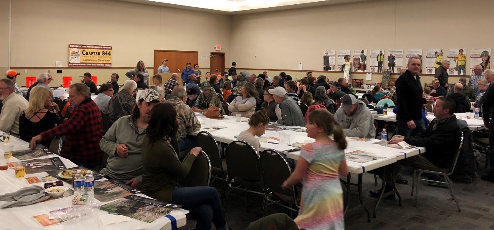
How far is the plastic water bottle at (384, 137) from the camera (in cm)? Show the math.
Opposite edges: (384, 128), (384, 145)
Actual size ≈ 19.8 cm
Size in pixels = 145 − 128 = 17 px
Focal length ≈ 420 px
Depth = focal length × actual size / size in pixels = 420 × 19.8 / 17 = 489.2 cm
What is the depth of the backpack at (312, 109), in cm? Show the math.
Opposite edges: (304, 119), (324, 105)
Actual size ≈ 35.8 cm
Size in pixels = √((324 − 304)² + (119 − 105)²) = 24 px
Depth = focal length × actual size / size in pixels = 420 × 35.8 / 24 = 626.5 cm
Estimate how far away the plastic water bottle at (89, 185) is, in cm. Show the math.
Opposite edges: (89, 170), (89, 203)
Actual size ≈ 20.6 cm
Size in pixels = 203 − 170 = 33 px
Depth = focal length × actual size / size in pixels = 420 × 20.6 / 33 = 262.2 cm
